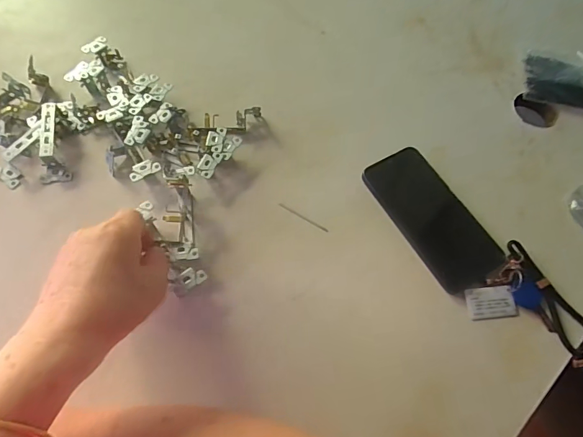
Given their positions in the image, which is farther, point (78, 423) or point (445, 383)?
point (445, 383)

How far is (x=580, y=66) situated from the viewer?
1.744ft

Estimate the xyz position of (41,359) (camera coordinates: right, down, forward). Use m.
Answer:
(-0.148, 0.084, 0.236)

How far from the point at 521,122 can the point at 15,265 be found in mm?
599

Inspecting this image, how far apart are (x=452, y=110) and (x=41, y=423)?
0.52 metres

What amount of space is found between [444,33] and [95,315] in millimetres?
568

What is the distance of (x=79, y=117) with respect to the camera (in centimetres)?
46.3

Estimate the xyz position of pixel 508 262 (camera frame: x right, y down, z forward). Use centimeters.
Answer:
(22.8, 4.6, 40.2)

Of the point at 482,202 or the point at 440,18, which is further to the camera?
the point at 440,18

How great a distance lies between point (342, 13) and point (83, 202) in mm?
431

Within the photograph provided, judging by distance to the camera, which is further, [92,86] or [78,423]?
[92,86]

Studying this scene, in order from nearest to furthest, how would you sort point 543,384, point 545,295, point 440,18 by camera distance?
point 543,384, point 545,295, point 440,18

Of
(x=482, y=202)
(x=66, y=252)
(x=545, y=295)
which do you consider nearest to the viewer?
(x=66, y=252)

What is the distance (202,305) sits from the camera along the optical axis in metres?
0.38

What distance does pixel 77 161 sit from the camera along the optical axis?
449 millimetres

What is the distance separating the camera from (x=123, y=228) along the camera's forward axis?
0.30 meters

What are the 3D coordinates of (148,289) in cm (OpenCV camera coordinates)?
(-10.6, 5.3, 29.4)

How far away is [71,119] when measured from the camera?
18.21 inches

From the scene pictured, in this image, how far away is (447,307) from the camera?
15.08 inches

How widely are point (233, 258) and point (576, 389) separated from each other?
0.72 m

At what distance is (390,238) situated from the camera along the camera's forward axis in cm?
41.1

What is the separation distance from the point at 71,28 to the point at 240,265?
1.371 feet

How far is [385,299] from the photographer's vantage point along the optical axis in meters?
0.38
